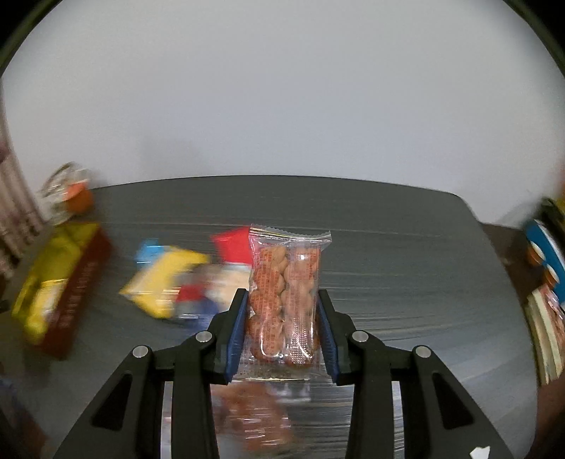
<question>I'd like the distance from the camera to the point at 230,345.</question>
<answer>77 millimeters</answer>
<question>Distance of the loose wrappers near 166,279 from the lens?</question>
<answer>234 millimeters</answer>
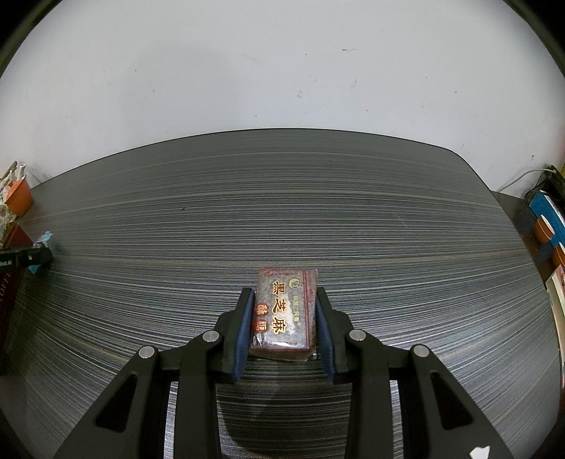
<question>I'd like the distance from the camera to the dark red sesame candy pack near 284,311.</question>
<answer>102 millimeters</answer>
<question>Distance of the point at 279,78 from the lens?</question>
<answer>236 millimeters</answer>
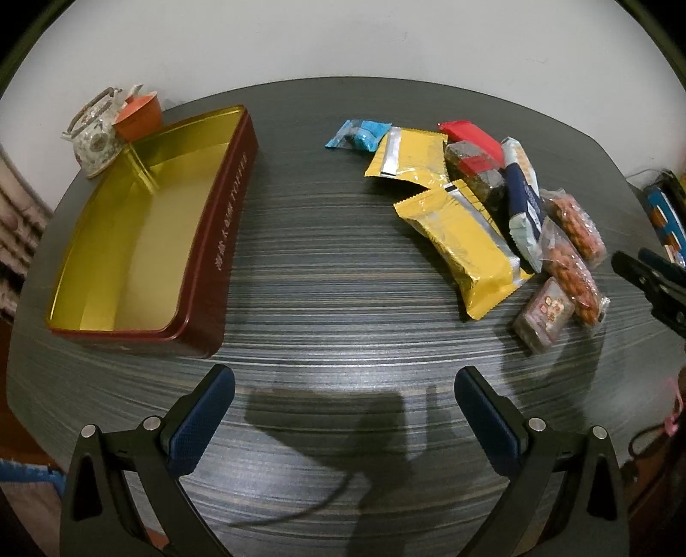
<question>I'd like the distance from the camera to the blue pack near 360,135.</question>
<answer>221 millimeters</answer>
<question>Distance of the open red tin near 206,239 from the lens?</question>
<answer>145 millimeters</answer>
